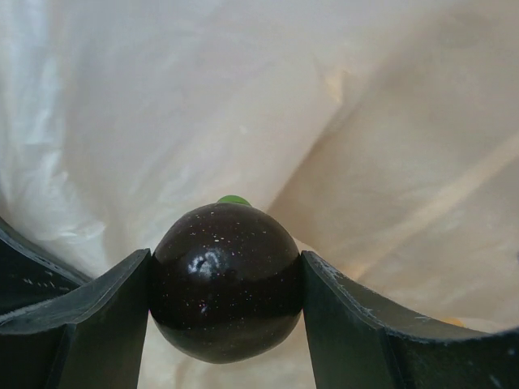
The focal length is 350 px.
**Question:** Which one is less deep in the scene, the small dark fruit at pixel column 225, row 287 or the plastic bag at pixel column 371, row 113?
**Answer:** small dark fruit

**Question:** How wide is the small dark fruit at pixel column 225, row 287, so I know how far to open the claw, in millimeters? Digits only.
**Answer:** 56

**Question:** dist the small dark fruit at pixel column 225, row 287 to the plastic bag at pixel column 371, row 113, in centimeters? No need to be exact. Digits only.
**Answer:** 17

